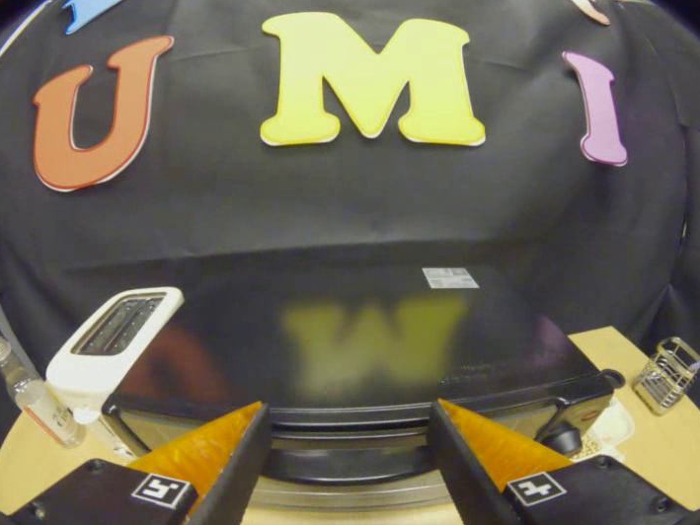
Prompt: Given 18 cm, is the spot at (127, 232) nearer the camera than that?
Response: No.

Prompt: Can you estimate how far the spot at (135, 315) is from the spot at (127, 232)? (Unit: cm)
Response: 20.0 cm.

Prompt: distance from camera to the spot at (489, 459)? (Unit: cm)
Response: 8.1 cm.

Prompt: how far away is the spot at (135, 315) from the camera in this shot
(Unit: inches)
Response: 12.0 in.

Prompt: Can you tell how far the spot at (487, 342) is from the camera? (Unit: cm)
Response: 19.4 cm.

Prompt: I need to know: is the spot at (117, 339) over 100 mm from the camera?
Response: Yes.

